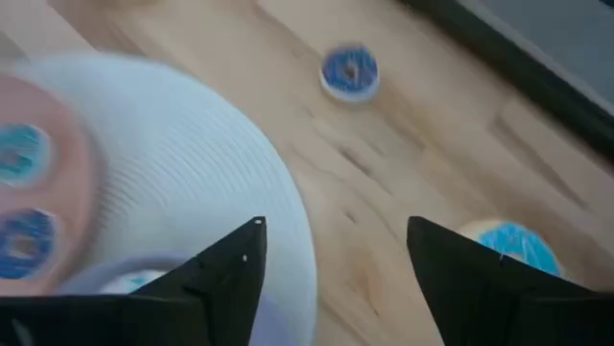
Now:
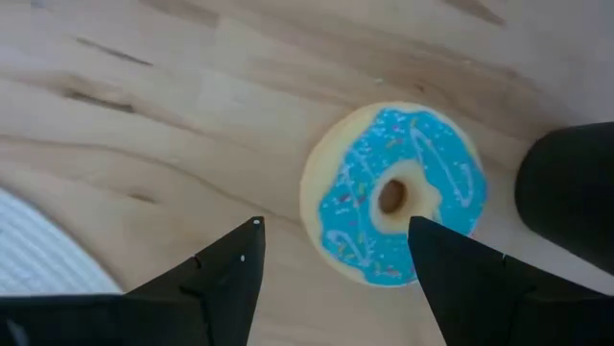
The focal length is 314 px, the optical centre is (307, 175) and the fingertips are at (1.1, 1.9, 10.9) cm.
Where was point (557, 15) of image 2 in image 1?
out of view
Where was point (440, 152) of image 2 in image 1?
[538, 257]
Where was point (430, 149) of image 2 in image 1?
[532, 253]
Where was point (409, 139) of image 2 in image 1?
[520, 242]
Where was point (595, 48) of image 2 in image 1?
out of view
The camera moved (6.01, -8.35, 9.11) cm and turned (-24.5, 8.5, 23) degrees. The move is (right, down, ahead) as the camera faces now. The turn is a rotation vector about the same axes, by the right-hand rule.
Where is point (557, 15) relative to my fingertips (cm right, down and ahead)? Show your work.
Same point in image 1: out of view, so can't triangulate
Estimated depth: about 15.4 cm
Right of the camera: about 12.5 cm
Down from the camera: about -7.9 cm
Offset = (right, down, depth) - fingertips = (12.5, -7.9, 15.4) - (1.1, 1.9, 10.9) = (11.4, -9.8, 4.5) cm
Would the fingertips close on that exact spot? no
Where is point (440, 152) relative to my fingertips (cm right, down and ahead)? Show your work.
Same point in image 1: (538, 257)
Lens distortion: small
Corrected for the turn = (538, 257) rotated by (24.5, -8.5, -23) degrees = (467, 39)
Disparity in y = 39 - 152 = -113 px
Pixels from centre = 39 - 175 = -136 px
Depth = (focal length * move down - pixels from centre * move ahead) / disparity = (314 * (-8.35) - (-136) * 9.11) / (-113) = (-2621.9 - (-1238.96)) / (-113) = -1382.94 / (-113) = 12.2 cm
Right of the camera = (x - centre x) * depth / focal length = (440 - 307) * 12.2 / 314 = 5.2 cm
Down from the camera = (y - centre y) * depth / focal length = (152 - 175) * 12.2 / 314 = -0.9 cm
Offset = (right, down, depth) - fingertips = (5.2, -0.9, 12.2) - (1.1, 1.9, 10.9) = (4.1, -2.8, 1.3) cm
Would the fingertips close on that exact spot? no
